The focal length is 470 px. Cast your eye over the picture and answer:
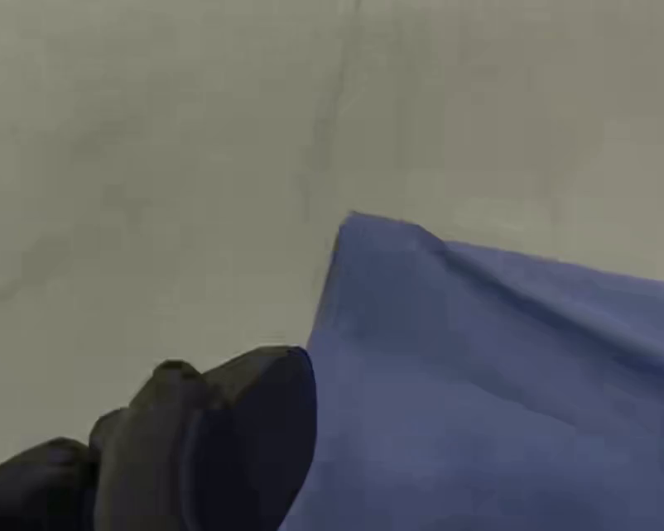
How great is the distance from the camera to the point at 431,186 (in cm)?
25.4

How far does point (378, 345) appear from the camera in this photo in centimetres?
22.0

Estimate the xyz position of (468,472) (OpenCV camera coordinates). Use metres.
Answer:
(0.051, 0.091, 0.189)

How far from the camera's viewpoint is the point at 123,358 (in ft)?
0.79

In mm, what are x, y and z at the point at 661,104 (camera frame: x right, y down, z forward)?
(222, -105, 251)

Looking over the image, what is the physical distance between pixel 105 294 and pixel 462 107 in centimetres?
24.2

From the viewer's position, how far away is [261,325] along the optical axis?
0.779ft

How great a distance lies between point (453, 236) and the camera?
23.9 centimetres

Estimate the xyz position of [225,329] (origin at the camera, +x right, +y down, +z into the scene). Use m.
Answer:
(-0.054, 0.033, 0.239)

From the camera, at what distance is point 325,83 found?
0.30 m

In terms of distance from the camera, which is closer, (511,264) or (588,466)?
(588,466)

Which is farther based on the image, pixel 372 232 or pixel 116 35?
pixel 116 35

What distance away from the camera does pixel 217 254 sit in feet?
0.84

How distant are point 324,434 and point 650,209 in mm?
212

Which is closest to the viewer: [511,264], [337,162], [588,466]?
[588,466]

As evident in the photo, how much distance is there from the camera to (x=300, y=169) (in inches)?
10.71

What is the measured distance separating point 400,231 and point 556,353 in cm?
9.9

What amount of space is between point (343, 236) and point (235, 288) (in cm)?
6.2

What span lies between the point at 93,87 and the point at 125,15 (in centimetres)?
9.0

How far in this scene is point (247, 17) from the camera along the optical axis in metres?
0.34

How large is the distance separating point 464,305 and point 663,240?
0.12 meters

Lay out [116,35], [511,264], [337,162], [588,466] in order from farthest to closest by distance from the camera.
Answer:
[116,35] → [337,162] → [511,264] → [588,466]
